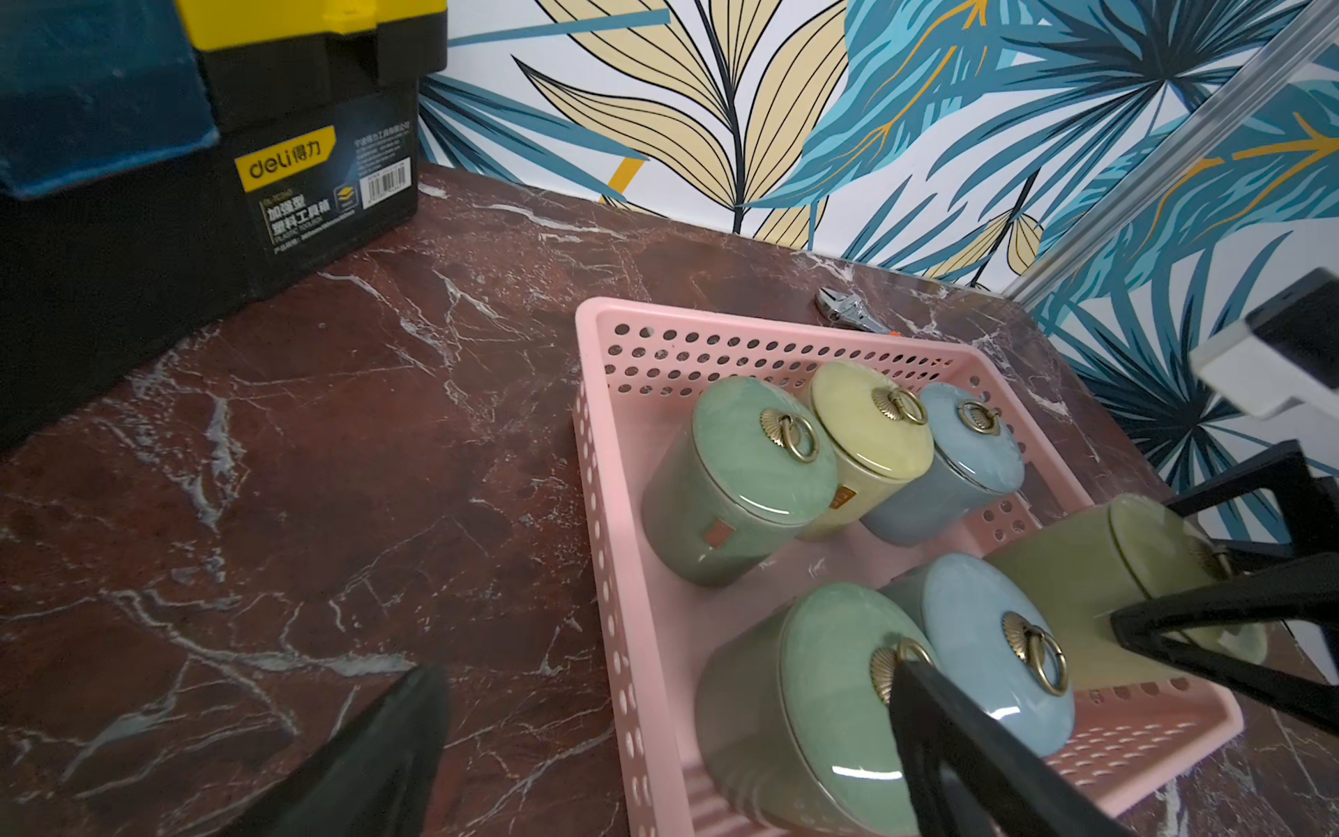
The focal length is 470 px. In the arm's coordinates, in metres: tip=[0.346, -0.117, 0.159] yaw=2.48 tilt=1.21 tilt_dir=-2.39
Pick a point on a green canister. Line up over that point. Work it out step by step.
Green canister: pixel (741, 483)
Going straight down, the gripper lands at: (536, 765)
Offset right in the picture ≈ 0.058 m
Offset up in the picture ≈ 0.090 m
Picture right, in the arm's axes = (cos(yaw), sin(yaw)) = (cos(2.48), sin(2.48)) = (-0.789, 0.614)
Picture up, in the arm's axes = (-sin(yaw), cos(yaw)) = (-0.614, -0.789)
Move = offset right · picture right + offset up · picture up = 0.058 · (-0.789, 0.614) + 0.090 · (-0.614, -0.789) = (-0.101, -0.035) m
Goal = tip + move = (0.346, -0.117) + (-0.101, -0.035) = (0.245, -0.152) m
Distance to move = √((-0.101)² + (-0.035)²) = 0.107 m
Lined up to begin with (within 0.02 m)? 0.107 ≥ 0.02, so no
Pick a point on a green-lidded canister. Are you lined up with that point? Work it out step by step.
Green-lidded canister: pixel (872, 413)
Going straight down, the gripper lands at: (536, 765)
Offset right in the picture ≈ 0.141 m
Offset up in the picture ≈ 0.145 m
Picture right, in the arm's axes = (cos(yaw), sin(yaw)) = (cos(2.48), sin(2.48)) = (-0.789, 0.614)
Picture up, in the arm's axes = (-sin(yaw), cos(yaw)) = (-0.614, -0.789)
Move = offset right · picture right + offset up · picture up = 0.141 · (-0.789, 0.614) + 0.145 · (-0.614, -0.789) = (-0.200, -0.028) m
Goal = tip + move = (0.346, -0.117) + (-0.200, -0.028) = (0.146, -0.145) m
Distance to move = √((-0.200)² + (-0.028)²) = 0.202 m
Lined up (within 0.02 m)? 0.202 ≥ 0.02, so no
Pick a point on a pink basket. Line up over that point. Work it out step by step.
Pink basket: pixel (653, 350)
Going straight down, the gripper lands at: (536, 765)
Offset right in the picture ≈ 0.025 m
Offset up in the picture ≈ 0.187 m
Picture right, in the arm's axes = (cos(yaw), sin(yaw)) = (cos(2.48), sin(2.48)) = (-0.789, 0.614)
Picture up, in the arm's axes = (-sin(yaw), cos(yaw)) = (-0.614, -0.789)
Move = offset right · picture right + offset up · picture up = 0.025 · (-0.789, 0.614) + 0.187 · (-0.614, -0.789) = (-0.135, -0.132) m
Goal = tip + move = (0.346, -0.117) + (-0.135, -0.132) = (0.211, -0.249) m
Distance to move = √((-0.135)² + (-0.132)²) = 0.189 m
Lined up to begin with (within 0.02 m)? 0.189 ≥ 0.02, so no
